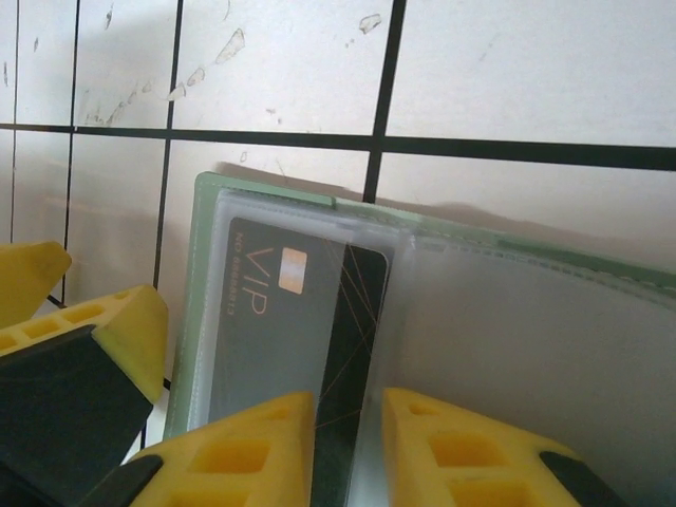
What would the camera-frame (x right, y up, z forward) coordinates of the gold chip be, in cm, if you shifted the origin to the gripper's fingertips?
(-1.4, 3.1, 2.2)
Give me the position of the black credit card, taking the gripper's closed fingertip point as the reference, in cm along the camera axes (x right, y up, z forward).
(-1.7, 1.4, 2.5)
